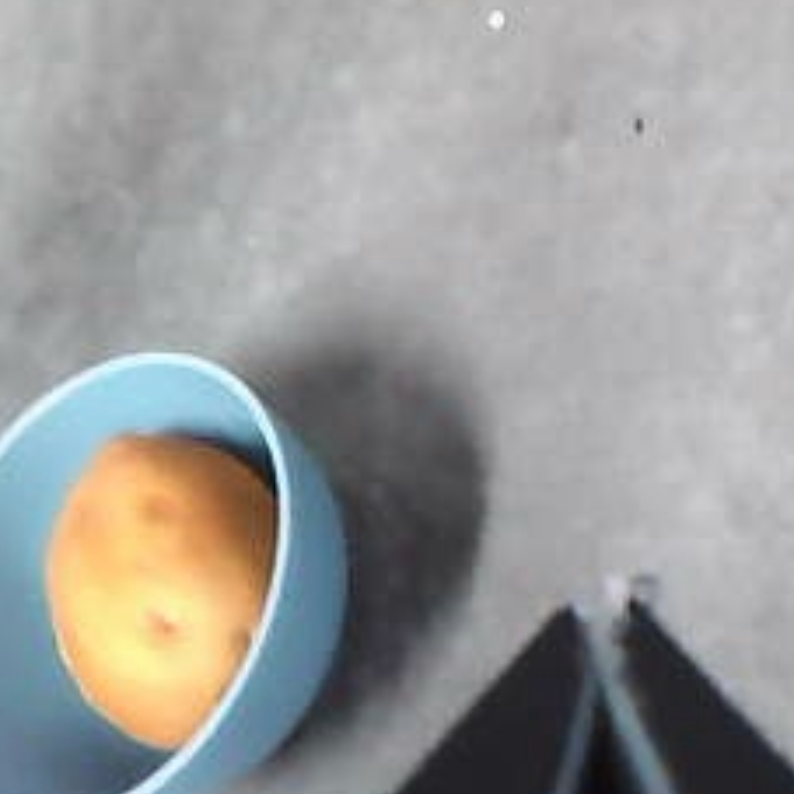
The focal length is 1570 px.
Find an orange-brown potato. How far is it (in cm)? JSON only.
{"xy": [159, 550], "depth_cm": 37.9}
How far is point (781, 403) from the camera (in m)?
0.381
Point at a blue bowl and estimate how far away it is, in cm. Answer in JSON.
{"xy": [29, 753], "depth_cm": 39.9}
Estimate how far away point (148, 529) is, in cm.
38.3
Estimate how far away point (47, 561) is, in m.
0.433
